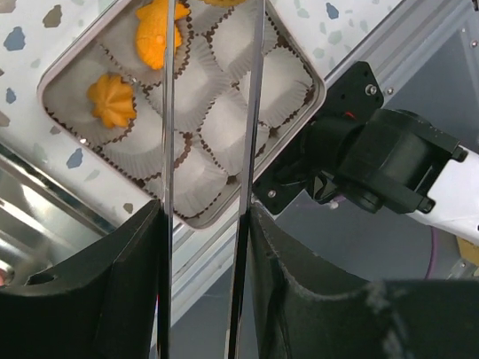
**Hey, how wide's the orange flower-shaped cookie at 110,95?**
About 1.2 inches

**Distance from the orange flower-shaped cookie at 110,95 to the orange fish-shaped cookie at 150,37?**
About 2.2 inches

